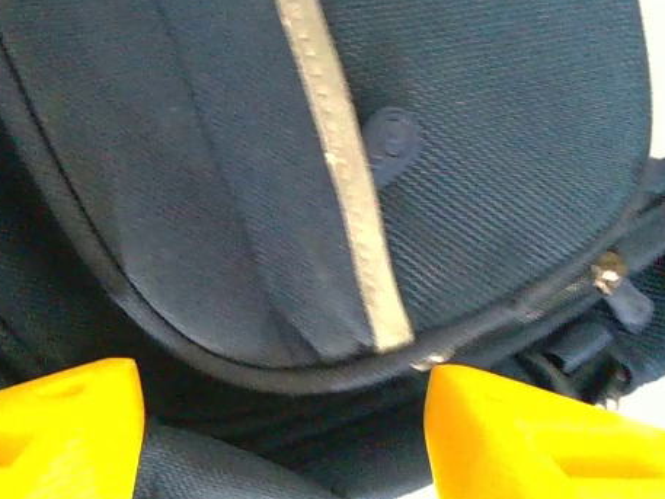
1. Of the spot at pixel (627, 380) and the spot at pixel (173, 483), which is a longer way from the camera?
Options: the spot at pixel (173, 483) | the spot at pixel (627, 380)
the spot at pixel (627, 380)
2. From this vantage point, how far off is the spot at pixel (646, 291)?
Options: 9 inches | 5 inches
9 inches
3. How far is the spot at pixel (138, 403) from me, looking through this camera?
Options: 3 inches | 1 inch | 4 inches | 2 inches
4 inches
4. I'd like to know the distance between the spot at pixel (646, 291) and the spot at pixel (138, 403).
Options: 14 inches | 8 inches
8 inches
